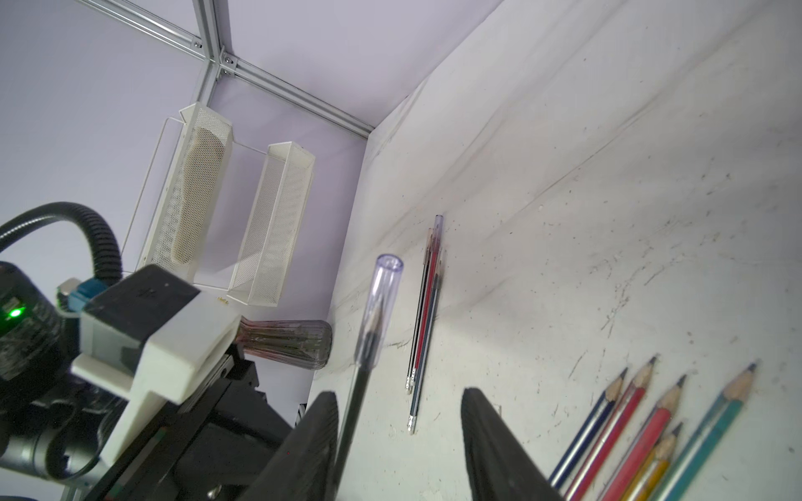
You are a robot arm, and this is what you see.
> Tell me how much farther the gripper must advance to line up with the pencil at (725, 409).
~0.9 inches.
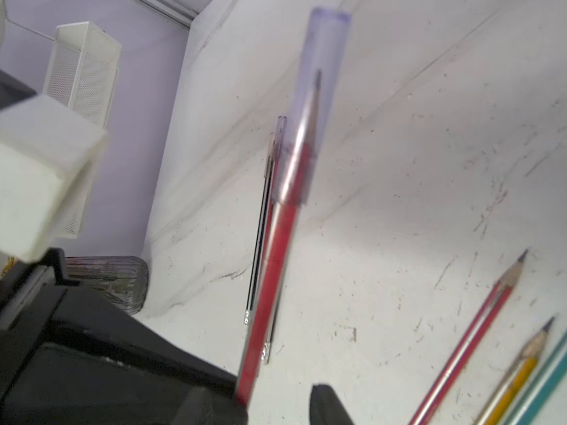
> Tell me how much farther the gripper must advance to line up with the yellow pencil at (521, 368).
~1.9 inches.
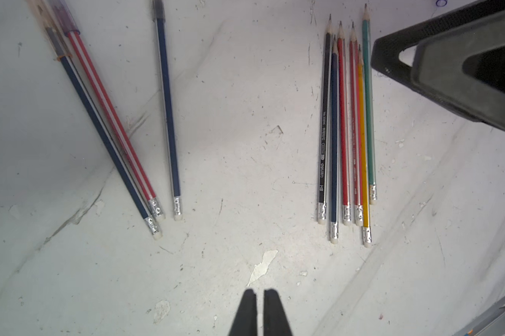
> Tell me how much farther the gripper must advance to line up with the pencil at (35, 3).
~6.2 inches.
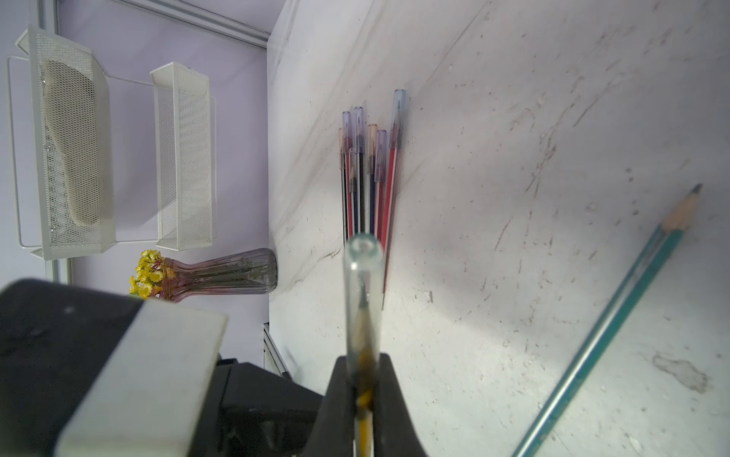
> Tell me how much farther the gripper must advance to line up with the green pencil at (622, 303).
~0.9 inches.
